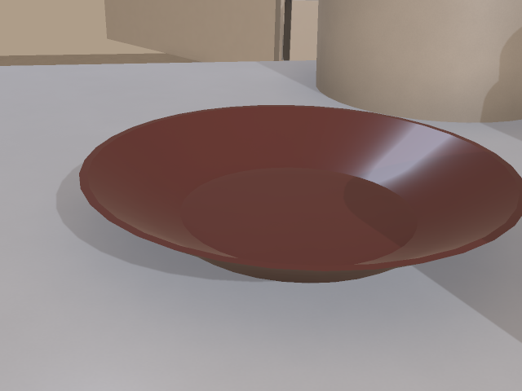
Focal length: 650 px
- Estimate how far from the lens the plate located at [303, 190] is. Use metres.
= 0.277
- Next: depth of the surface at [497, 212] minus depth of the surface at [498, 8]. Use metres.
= -0.139
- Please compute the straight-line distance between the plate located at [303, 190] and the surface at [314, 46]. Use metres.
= 0.928
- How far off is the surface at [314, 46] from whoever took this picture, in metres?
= 1.164
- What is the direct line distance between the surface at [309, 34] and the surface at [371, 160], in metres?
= 0.899
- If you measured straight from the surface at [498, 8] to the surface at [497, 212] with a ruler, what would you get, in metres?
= 0.185
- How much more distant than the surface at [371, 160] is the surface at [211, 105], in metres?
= 0.112
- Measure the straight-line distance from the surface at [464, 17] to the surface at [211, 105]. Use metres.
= 0.159
